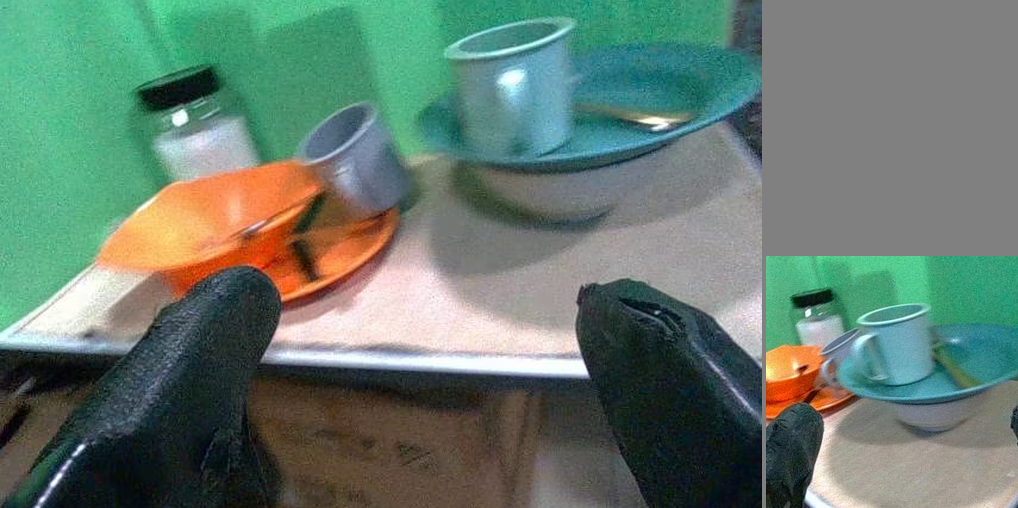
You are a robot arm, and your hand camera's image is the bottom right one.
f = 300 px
Estimate the distance between the camera and point [866, 453]. Measure in cm. Return JSON. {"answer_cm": 32.2}
I'd like the distance from the camera to point [905, 431]. Measure in cm. Return JSON. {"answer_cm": 34.6}
Could you tell me how far apart point [908, 374] and point [797, 397] really are? Measure in cm. Return JSON. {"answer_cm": 23.8}
i need the depth for point [872, 359]
Measure in cm. Return JSON. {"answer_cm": 30.4}
